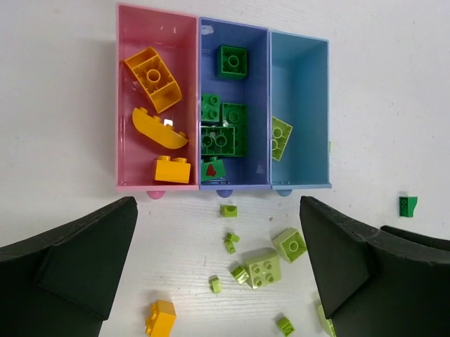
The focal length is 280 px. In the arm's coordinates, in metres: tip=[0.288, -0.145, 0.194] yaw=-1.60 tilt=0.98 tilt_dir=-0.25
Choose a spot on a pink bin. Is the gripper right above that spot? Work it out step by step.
Pink bin: at (164, 31)
Spot straight below the gripper: (173, 194)
Error right in the image ≈ -0.015 m
Error up in the image ≈ 0.171 m
Image right, in the arm's axes = (cos(yaw), sin(yaw)) = (cos(-1.60), sin(-1.60)) = (-0.029, -1.000)
Image up, in the arm's axes = (-sin(yaw), cos(yaw)) = (1.000, -0.029)
Move = error right × image right + error up × image up = -0.015 × (-0.029, -1.000) + 0.171 × (1.000, -0.029) = (0.171, 0.010) m
Goal = tip + move = (0.288, -0.145) + (0.171, 0.010) = (0.459, -0.135) m
Length of the move = √(0.171² + 0.010²) = 0.171 m
Lined up (within 0.02 m)? 0.171 ≥ 0.02, so no
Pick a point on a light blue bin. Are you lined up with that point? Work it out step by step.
Light blue bin: at (299, 57)
Spot straight below the gripper: (173, 194)
Error right in the image ≈ 0.152 m
Error up in the image ≈ 0.171 m
Image right, in the arm's axes = (cos(yaw), sin(yaw)) = (cos(-1.60), sin(-1.60)) = (-0.029, -1.000)
Image up, in the arm's axes = (-sin(yaw), cos(yaw)) = (1.000, -0.029)
Move = error right × image right + error up × image up = 0.152 × (-0.029, -1.000) + 0.171 × (1.000, -0.029) = (0.167, -0.157) m
Goal = tip + move = (0.288, -0.145) + (0.167, -0.157) = (0.455, -0.302) m
Length of the move = √(0.167² + (-0.157)²) = 0.229 m
Lined up (within 0.02 m)? 0.229 ≥ 0.02, so no
